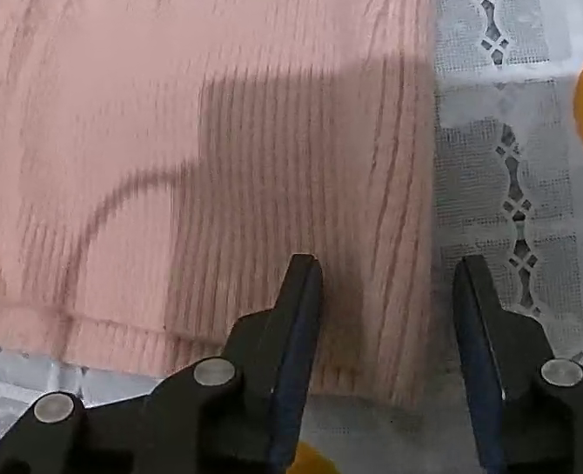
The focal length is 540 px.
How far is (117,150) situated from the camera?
0.493 ft

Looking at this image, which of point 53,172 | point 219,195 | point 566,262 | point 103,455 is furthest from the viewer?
point 53,172

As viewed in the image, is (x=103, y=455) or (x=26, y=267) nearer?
(x=103, y=455)

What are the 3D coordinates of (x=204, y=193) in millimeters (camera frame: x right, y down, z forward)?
(-23, -11, 137)

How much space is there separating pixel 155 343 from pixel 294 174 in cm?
5.7

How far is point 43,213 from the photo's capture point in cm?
15.4

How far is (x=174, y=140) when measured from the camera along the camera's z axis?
0.473 feet

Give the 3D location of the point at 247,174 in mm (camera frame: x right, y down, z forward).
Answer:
(-11, -15, 134)

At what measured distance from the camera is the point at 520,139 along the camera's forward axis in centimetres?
12.4

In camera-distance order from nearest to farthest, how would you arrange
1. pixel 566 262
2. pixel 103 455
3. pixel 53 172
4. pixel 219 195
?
pixel 103 455, pixel 566 262, pixel 219 195, pixel 53 172

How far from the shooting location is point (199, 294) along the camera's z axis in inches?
5.22

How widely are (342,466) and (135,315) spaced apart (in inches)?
2.54

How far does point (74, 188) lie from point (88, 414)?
8.8 cm

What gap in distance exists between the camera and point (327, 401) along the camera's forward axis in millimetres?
130

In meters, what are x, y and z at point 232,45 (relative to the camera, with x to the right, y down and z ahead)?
(-0.018, -0.055, 0.149)

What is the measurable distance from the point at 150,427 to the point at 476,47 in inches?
4.84

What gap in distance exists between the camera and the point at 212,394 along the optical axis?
8.1 centimetres

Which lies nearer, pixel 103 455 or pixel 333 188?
pixel 103 455

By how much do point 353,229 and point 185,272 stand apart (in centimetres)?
4.5

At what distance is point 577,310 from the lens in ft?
0.368

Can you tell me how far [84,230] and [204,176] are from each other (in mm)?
41

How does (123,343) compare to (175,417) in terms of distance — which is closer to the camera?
(175,417)

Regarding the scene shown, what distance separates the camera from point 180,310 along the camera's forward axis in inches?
5.27
